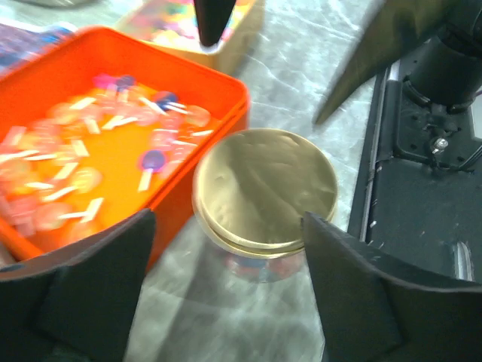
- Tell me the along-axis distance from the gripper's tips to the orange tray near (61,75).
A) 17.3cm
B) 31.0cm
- A) 17.3cm
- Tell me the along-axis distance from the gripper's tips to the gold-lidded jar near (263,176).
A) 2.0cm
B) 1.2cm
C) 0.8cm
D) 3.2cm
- D) 3.2cm
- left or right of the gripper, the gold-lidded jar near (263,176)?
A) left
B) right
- B) right
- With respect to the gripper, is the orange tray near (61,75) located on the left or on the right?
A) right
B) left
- B) left
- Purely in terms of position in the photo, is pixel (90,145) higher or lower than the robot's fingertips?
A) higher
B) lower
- A) higher
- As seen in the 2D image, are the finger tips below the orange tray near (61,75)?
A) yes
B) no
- A) yes
